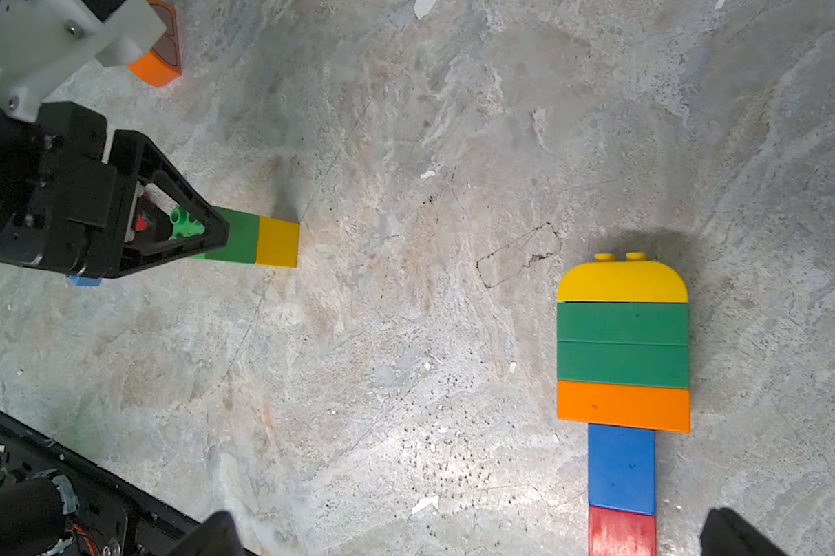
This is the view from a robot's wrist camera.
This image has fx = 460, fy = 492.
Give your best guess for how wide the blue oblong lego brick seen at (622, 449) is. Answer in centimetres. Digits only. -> 3.1
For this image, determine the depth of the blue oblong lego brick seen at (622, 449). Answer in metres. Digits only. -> 0.232
